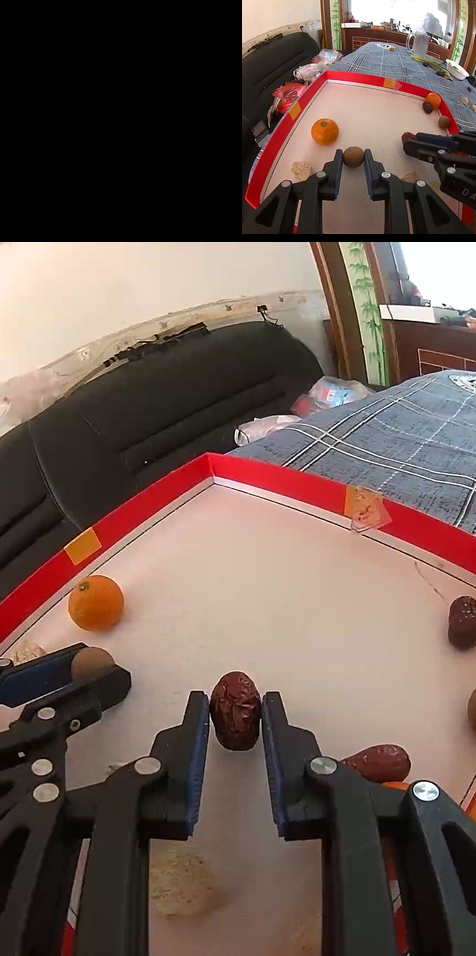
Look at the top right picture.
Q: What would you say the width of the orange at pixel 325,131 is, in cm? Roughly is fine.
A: Roughly 3 cm.
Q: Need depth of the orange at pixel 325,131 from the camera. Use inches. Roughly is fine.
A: Roughly 5 in from the viewpoint.
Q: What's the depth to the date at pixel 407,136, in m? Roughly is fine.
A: About 0.13 m.
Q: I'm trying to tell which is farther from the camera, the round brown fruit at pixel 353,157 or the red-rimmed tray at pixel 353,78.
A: The red-rimmed tray is the farther one.
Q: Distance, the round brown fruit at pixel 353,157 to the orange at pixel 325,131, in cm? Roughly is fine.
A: roughly 4 cm
